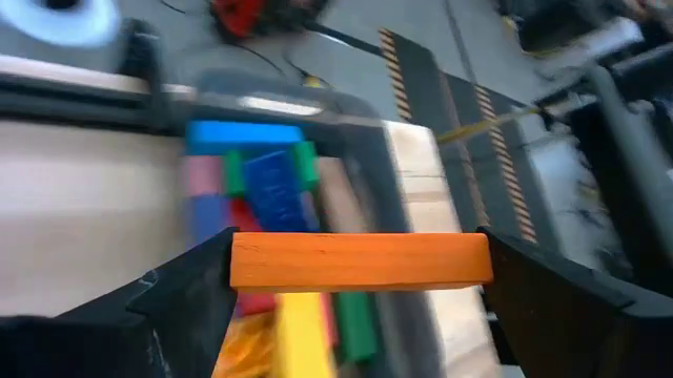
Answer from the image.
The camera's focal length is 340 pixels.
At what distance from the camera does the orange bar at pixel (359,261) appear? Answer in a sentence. The z-distance from the camera to the orange bar at pixel (359,261) is 3.5 in.
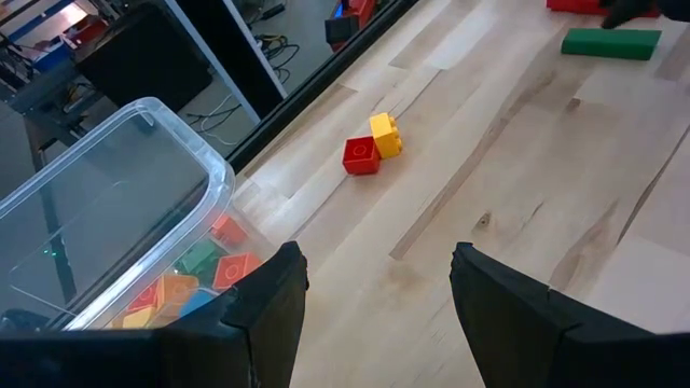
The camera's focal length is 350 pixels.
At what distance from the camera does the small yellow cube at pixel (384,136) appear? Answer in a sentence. The z-distance from the camera to the small yellow cube at pixel (384,136) is 13.2 in.
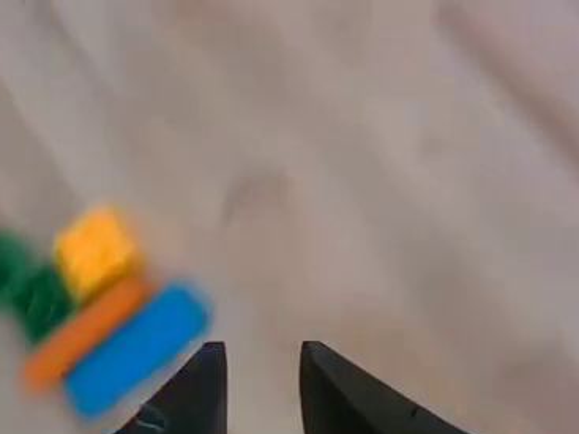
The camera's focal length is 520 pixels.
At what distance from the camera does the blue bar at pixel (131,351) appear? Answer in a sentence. The z-distance from the camera to the blue bar at pixel (131,351) is 9.2 in.
